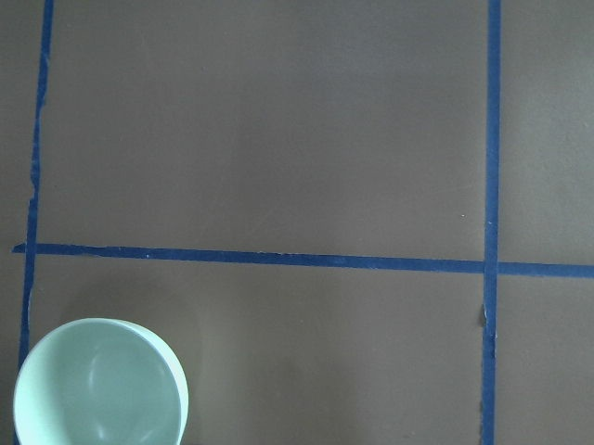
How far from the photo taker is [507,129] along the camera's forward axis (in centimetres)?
34.9

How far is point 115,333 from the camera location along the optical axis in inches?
14.11

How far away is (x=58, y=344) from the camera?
0.344 m

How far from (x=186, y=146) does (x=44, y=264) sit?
0.558 feet

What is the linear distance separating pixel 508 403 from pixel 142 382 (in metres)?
0.303

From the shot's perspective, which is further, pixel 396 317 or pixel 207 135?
pixel 207 135

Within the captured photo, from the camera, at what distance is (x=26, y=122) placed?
0.399 metres

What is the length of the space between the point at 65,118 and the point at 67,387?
0.791ft

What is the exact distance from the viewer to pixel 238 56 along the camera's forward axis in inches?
14.88

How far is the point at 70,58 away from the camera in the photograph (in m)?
0.397

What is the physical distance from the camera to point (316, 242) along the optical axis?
0.362m

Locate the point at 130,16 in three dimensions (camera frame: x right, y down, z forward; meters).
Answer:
(-0.153, -0.188, 0.392)

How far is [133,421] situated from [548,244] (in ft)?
1.242

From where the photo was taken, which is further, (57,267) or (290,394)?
(57,267)

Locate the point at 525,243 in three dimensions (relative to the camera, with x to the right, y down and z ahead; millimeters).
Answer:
(182, 18, 343)

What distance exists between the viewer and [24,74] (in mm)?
401

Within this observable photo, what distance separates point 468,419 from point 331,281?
0.153m

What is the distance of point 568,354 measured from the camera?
0.336 meters

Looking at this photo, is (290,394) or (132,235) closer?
(290,394)

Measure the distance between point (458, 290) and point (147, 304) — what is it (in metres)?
0.265

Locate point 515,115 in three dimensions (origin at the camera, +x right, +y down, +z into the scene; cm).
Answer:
(17.7, -8.6, 34.9)
